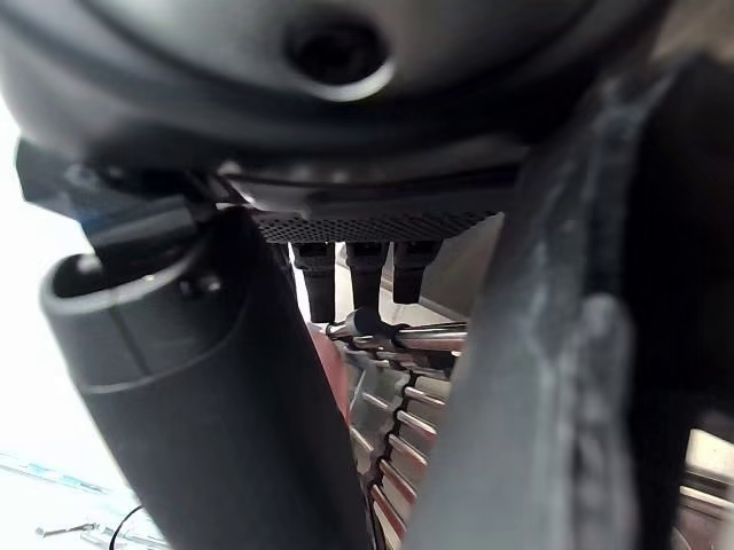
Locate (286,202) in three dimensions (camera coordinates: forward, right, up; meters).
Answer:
(0.065, -0.015, 0.016)

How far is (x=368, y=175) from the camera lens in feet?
0.192

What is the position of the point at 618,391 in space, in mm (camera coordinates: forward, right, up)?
(42, 31, -13)

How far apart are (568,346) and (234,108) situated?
2.10 inches

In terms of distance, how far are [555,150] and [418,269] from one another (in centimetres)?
10.3

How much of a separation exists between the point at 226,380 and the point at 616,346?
56 millimetres

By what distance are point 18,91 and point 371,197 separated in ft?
0.171

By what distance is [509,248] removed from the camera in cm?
5.3

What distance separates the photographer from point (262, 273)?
0.065 meters

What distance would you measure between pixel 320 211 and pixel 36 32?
0.043m

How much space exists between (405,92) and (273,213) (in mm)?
44

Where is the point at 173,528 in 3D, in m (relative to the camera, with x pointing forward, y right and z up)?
(0.060, -0.033, -0.042)

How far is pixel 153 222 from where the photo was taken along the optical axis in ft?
0.179

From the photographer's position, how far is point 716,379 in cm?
4.6

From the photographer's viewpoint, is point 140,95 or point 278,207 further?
point 278,207

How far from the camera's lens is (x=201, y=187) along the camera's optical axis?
0.059 metres

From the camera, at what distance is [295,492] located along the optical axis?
65 mm

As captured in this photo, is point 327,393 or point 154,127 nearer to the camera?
point 154,127

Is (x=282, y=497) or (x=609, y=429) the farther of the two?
(x=282, y=497)

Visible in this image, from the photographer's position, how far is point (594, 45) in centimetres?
4.4

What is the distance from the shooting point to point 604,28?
0.138 feet
